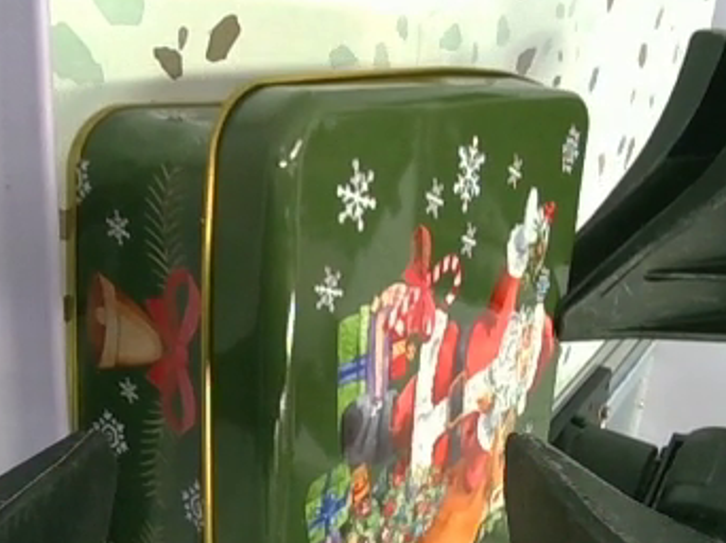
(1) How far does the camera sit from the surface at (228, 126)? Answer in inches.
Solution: 6.3 inches
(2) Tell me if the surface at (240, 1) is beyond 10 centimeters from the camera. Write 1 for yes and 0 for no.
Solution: 1
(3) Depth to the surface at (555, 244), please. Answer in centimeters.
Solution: 26.9 centimeters
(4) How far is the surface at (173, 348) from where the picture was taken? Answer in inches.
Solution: 6.6 inches
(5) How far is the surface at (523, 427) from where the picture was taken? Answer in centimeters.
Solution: 27.4 centimeters
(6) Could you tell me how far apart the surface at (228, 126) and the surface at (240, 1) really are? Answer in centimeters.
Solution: 6.3 centimeters
